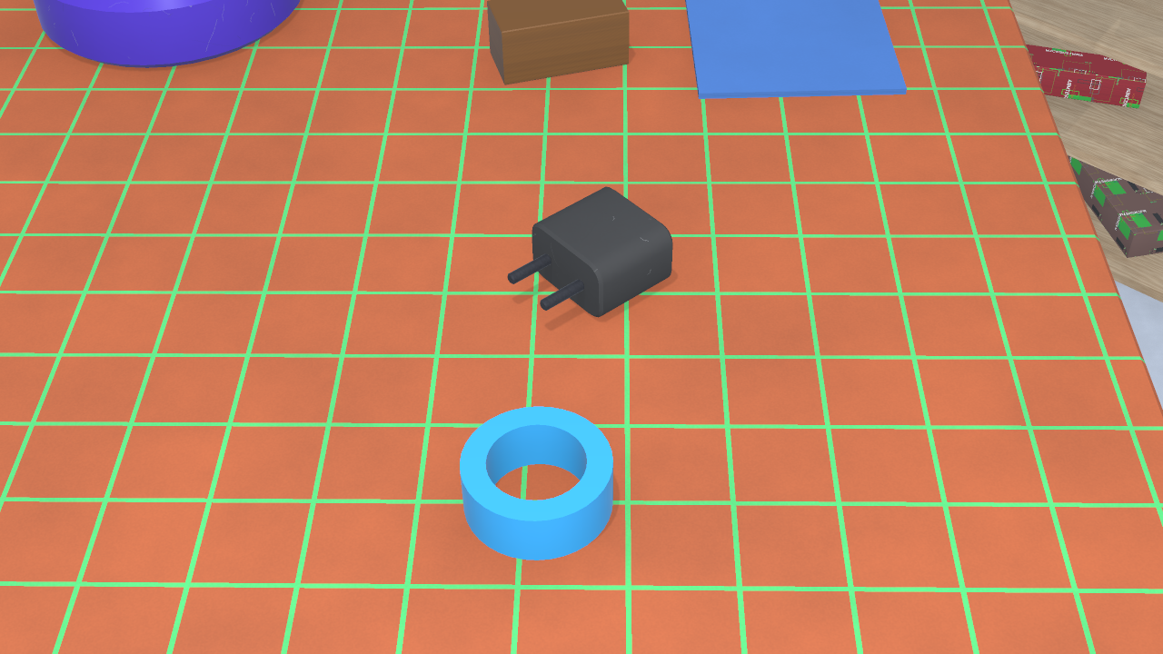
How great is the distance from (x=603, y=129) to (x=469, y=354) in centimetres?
14.7

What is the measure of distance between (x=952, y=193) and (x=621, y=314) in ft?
0.499

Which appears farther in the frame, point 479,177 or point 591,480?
point 479,177

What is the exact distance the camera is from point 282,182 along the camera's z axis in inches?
23.91

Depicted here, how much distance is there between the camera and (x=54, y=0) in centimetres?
65.7

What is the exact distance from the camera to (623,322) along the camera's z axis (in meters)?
0.543

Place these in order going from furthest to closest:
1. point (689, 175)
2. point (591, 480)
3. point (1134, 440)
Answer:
point (689, 175), point (1134, 440), point (591, 480)

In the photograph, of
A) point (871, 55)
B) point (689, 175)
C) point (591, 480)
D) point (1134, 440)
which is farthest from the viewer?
point (871, 55)

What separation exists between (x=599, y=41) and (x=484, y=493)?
269 millimetres

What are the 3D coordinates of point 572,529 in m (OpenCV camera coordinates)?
(-0.003, 0.062, 0.457)

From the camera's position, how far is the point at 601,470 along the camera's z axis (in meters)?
0.464

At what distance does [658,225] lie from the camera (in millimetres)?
543

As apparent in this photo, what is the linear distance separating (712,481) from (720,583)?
41 millimetres

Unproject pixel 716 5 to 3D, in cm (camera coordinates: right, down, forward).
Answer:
(6.4, -15.2, 69.9)

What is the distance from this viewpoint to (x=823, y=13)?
69.3 centimetres

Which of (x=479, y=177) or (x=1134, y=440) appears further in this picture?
(x=479, y=177)

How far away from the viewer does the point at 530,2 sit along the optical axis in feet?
2.154

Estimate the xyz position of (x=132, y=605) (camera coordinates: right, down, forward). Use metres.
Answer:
(-0.137, 0.085, 0.452)

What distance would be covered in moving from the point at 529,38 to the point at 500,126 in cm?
4.3

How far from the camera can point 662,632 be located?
0.442 meters

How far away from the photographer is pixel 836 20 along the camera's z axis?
2.257 feet

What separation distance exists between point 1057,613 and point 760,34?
0.327m
